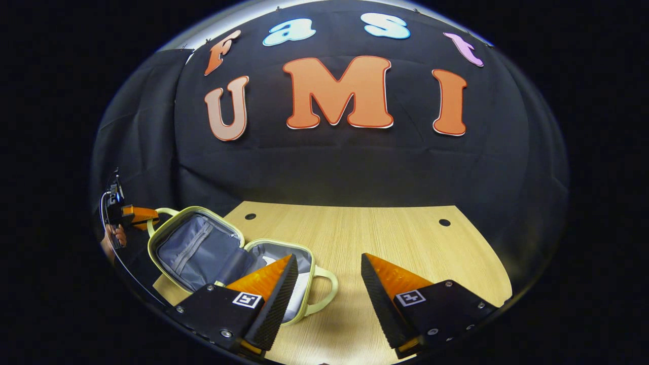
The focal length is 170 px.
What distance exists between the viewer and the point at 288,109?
0.471 meters

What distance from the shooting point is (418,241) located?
48.2cm

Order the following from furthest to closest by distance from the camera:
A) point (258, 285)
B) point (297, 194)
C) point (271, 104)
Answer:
point (297, 194), point (271, 104), point (258, 285)

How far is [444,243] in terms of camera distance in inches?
17.72

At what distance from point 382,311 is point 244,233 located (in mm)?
598

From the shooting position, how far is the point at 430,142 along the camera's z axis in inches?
18.04

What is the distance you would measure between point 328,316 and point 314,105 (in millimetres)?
649

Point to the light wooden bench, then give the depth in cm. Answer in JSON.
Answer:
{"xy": [395, 238], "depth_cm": 51.0}

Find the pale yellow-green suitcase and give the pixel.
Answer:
(203,253)

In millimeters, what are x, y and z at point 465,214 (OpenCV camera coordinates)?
(722, 95, 617)

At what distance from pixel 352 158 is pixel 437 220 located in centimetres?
44.8

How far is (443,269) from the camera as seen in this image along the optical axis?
1.158ft

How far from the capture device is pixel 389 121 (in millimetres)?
445

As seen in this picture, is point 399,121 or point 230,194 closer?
point 399,121

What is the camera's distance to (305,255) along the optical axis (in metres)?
0.405

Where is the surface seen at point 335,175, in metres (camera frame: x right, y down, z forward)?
(0.046, -0.094, 0.606)

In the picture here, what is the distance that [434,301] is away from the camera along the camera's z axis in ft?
0.182

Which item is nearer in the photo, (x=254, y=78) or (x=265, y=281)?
(x=265, y=281)

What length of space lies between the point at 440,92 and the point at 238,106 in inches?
28.00
